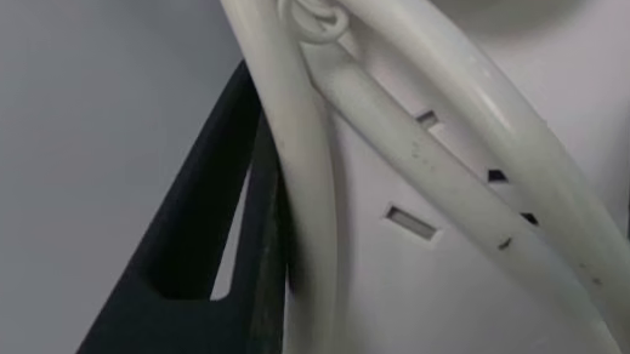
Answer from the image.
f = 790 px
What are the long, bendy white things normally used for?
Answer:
They look like cables, which normally carry electricity or data.
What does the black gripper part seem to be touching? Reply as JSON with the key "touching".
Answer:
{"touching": "white cable"}
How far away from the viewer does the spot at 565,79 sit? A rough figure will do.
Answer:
Depth: 112 millimeters.
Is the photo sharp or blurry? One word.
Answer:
Blurry
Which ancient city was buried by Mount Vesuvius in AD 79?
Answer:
Pompeii was buried by the eruption of Mount Vesuvius in AD 79.
